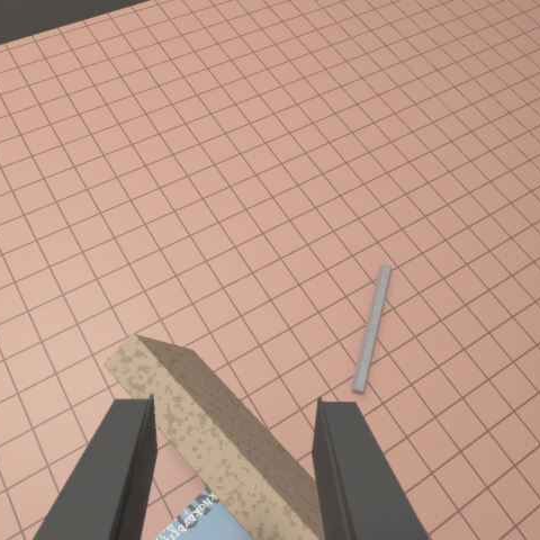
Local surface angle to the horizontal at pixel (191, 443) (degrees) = 20
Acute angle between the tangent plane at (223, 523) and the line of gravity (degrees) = 90
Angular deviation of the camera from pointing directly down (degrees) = 28
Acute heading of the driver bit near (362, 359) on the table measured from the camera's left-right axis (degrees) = 73
